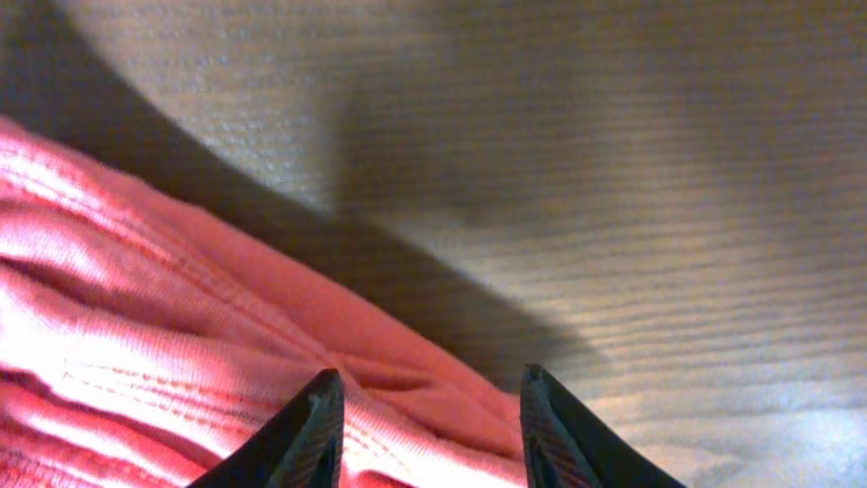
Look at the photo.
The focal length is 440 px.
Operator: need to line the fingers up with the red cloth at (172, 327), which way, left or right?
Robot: left
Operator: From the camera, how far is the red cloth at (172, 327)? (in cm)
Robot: 11.1 cm
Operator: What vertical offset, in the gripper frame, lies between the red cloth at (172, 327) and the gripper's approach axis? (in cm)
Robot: up by 0.5 cm
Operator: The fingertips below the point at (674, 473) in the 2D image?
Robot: no
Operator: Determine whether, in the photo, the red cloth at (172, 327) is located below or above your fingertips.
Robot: above
